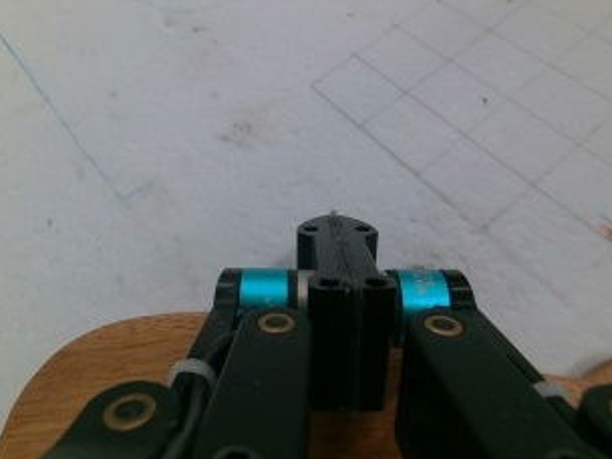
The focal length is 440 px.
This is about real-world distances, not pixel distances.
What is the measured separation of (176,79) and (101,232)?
0.207ft

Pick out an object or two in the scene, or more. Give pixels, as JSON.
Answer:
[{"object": "flat brown wooden spatula", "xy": [113, 379]}]

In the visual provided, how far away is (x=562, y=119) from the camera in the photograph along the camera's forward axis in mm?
132

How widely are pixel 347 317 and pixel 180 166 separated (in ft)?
0.29

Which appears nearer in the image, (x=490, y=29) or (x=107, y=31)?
(x=490, y=29)

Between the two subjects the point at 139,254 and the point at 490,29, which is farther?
the point at 490,29

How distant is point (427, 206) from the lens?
123mm

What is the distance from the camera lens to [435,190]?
12.5 cm

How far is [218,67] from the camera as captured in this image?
0.16m

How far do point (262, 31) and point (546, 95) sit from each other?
0.10m

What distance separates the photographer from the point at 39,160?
146mm

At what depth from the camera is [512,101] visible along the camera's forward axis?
13.7 centimetres

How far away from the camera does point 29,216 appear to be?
13.6 centimetres

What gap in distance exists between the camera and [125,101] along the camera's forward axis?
0.15 meters

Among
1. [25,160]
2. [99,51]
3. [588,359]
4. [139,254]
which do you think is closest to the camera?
[588,359]

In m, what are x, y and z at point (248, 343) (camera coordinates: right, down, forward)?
(-0.008, 0.017, 0.063)

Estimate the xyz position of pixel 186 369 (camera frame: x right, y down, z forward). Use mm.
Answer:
(-18, 21, 64)
